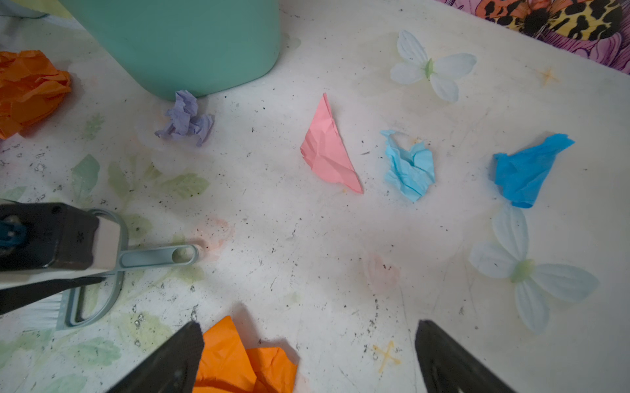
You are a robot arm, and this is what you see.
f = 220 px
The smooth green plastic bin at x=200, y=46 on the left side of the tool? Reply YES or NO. YES
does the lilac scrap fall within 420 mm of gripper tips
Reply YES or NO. YES
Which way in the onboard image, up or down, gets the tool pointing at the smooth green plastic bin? up
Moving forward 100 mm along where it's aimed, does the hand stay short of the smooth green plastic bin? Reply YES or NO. YES
